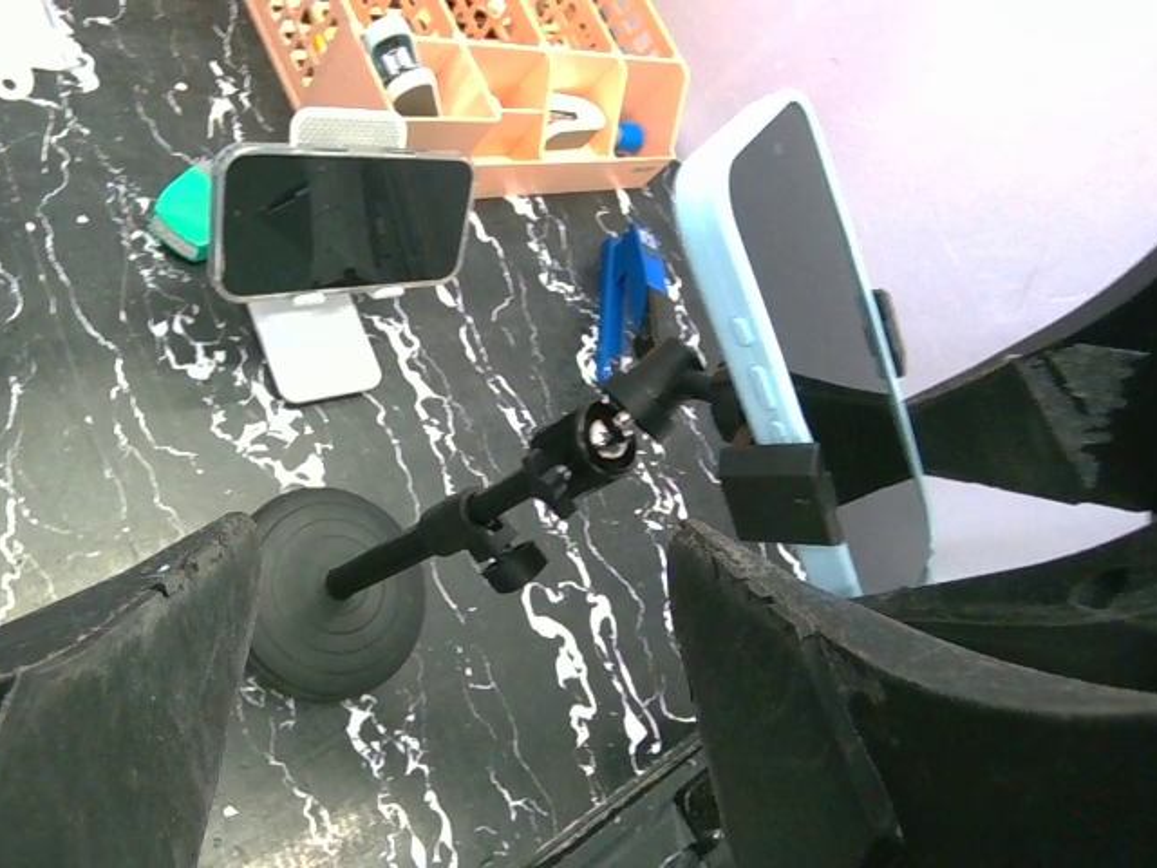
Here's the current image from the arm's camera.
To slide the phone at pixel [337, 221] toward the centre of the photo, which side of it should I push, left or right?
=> left
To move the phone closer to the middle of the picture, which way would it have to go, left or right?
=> right
